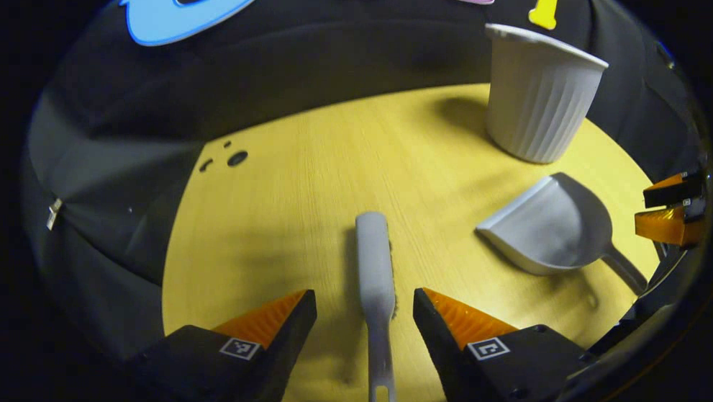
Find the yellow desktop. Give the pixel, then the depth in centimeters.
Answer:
(308, 179), 35.6 centimeters

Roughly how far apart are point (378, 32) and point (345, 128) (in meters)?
0.24

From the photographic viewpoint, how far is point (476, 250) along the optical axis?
0.25 meters

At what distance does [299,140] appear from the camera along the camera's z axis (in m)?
0.43

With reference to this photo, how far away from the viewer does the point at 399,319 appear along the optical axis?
0.21 m

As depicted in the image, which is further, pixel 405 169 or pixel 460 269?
pixel 405 169

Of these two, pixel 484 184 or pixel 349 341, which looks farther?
pixel 484 184

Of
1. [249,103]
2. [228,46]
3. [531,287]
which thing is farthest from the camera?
[249,103]

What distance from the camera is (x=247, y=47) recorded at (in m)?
0.29

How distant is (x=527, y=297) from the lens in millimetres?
193

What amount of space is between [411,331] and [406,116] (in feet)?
1.40

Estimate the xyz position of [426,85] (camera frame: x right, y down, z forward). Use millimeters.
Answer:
(172, -325, 488)

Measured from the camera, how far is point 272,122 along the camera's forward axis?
1.614ft

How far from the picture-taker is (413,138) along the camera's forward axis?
0.39m

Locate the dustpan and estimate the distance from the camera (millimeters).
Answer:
[552,229], 237 millimeters

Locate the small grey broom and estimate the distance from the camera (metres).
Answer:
[377,287], 0.186 metres

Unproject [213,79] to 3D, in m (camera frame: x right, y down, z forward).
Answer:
(-0.282, -0.260, 0.323)

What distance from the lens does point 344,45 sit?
1.129 feet

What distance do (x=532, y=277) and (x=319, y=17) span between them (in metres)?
0.55

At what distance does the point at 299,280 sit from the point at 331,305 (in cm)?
5.1
